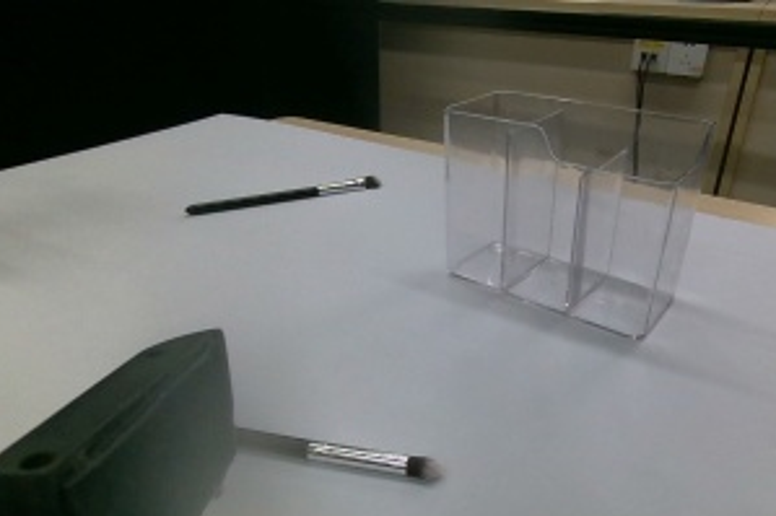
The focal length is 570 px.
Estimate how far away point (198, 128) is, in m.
0.644
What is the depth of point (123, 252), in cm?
38.1
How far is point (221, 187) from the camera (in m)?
0.481
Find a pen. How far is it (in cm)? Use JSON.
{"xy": [362, 182], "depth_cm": 48.7}
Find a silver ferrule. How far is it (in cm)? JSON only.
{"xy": [351, 457], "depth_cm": 22.3}
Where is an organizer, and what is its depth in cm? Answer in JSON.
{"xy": [572, 175], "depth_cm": 27.0}
